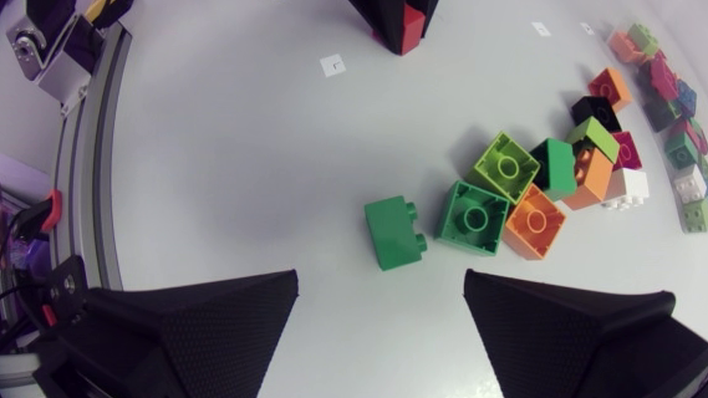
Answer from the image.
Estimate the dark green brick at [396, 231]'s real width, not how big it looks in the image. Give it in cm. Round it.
2
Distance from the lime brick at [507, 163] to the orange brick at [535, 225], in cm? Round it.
4
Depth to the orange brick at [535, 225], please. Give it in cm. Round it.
15
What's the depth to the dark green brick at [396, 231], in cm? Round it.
13
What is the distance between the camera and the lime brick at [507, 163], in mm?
152
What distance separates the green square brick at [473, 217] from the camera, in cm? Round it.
15
